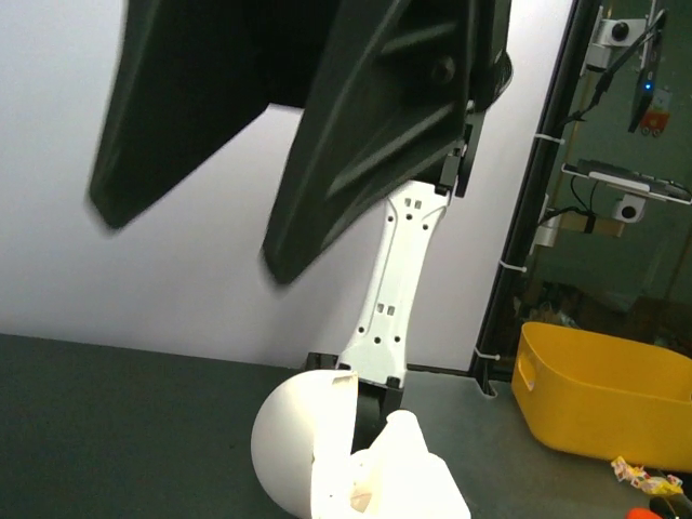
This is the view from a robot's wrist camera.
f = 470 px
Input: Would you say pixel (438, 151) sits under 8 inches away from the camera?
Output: yep
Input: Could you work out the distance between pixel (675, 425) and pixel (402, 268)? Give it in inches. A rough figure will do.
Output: about 18 inches
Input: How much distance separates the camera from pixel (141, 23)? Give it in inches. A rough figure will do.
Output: about 5 inches
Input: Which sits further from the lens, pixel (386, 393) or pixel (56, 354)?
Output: pixel (56, 354)
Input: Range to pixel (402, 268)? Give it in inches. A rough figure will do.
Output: about 17 inches
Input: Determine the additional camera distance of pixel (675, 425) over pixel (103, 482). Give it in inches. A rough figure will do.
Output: about 4 inches
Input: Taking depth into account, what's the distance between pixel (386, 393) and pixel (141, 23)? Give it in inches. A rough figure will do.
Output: about 14 inches
